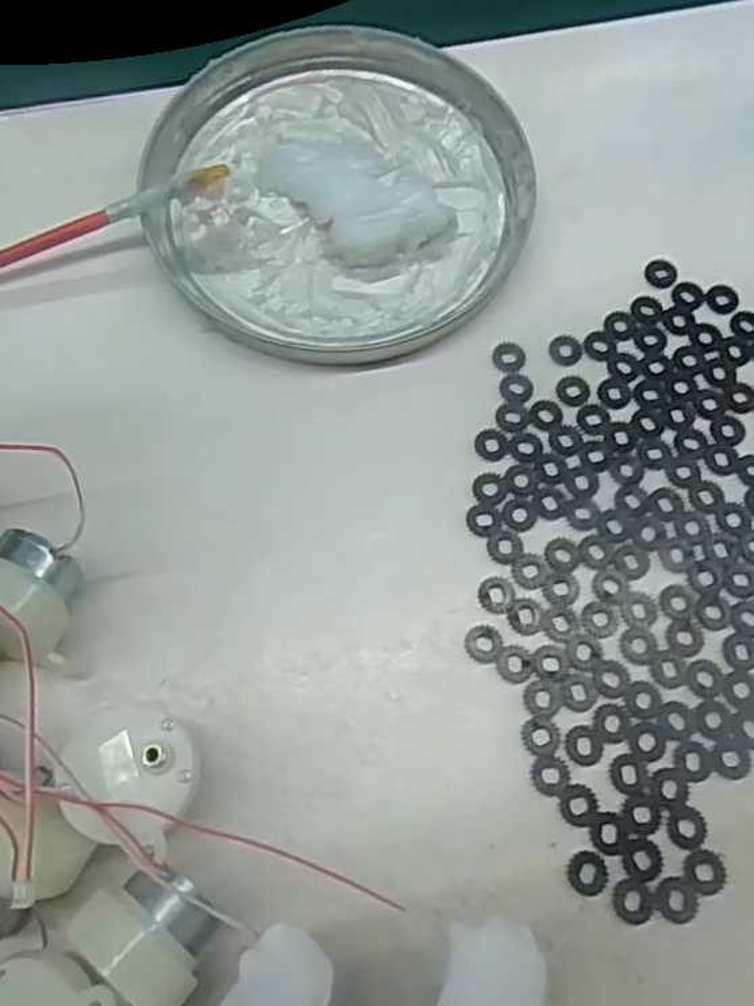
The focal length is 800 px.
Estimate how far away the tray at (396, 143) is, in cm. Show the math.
Edges: (136, 184), (537, 184)
Physical size ≈ 13.8 cm
Apparent size = 537 − 136 = 401 px
Depth = focal length × physical size / apparent size = 800 × 13.8 / 401 = 27.5 cm
